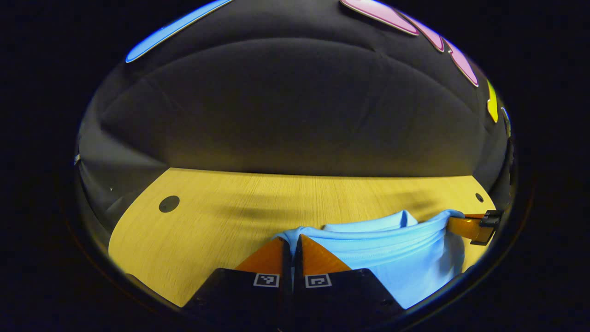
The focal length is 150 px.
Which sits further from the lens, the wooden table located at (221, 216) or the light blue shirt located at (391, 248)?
the wooden table
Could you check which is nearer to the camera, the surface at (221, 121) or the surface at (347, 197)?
the surface at (221, 121)
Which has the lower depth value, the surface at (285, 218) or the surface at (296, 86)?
the surface at (296, 86)
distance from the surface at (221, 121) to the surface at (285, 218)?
200mm
